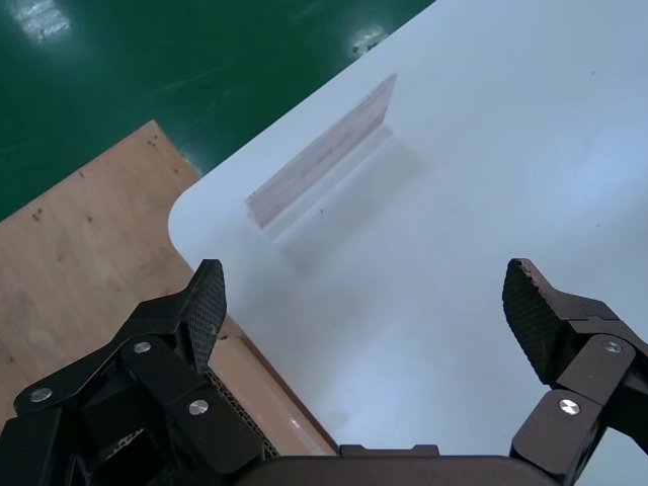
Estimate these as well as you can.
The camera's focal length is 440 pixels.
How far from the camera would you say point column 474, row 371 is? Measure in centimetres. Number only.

47.8

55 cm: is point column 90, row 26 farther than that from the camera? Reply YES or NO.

YES

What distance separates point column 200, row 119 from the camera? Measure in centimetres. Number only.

118.8

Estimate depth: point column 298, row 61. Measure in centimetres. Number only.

122.1

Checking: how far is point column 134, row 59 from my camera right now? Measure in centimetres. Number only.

119.5

